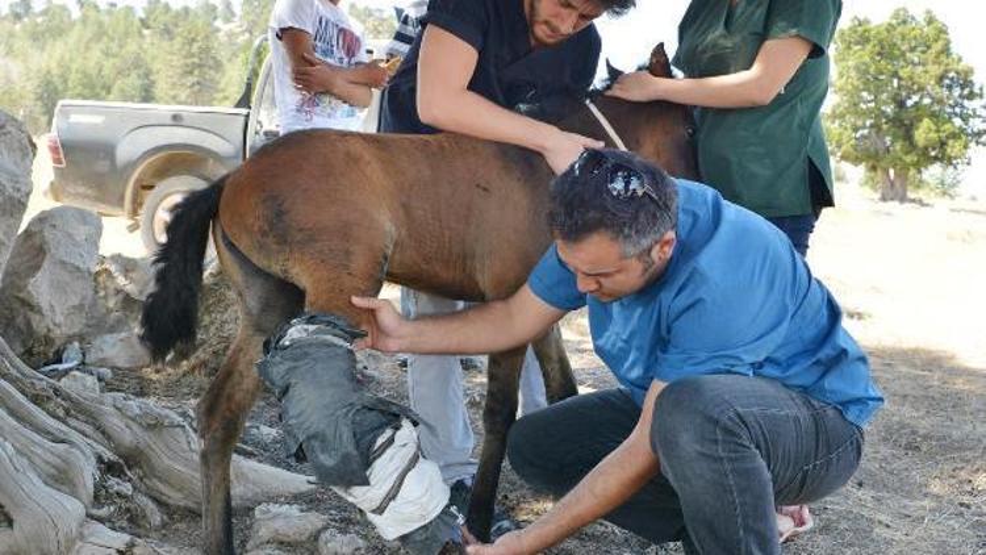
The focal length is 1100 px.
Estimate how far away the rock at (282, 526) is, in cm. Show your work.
Edges: (251, 524), (327, 524)
Actual size ≈ 23.6 cm
Size in pixels = 327 - 251 = 76 px
Depth = focal length · actual size / size in pixels = 1100 · 23.6 / 76 = 341.6 cm
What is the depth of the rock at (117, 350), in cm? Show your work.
Edges: (84, 354), (148, 354)
Actual size ≈ 30.5 cm
Size in pixels = 148 - 84 = 64 px
Depth = focal length · actual size / size in pixels = 1100 · 30.5 / 64 = 524.2 cm
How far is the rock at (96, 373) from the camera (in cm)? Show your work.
Edges: (81, 369), (112, 372)
Actual size ≈ 14.3 cm
Size in pixels = √((112 - 81)² + (372 - 369)²) = 31 px
Depth = focal length · actual size / size in pixels = 1100 · 14.3 / 31 = 507.4 cm
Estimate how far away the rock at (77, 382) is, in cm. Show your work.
Edges: (60, 379), (100, 390)
Actual size ≈ 16.9 cm
Size in pixels = √((100 - 60)² + (390 - 379)²) = 41 px
Depth = focal length · actual size / size in pixels = 1100 · 16.9 / 41 = 453.4 cm
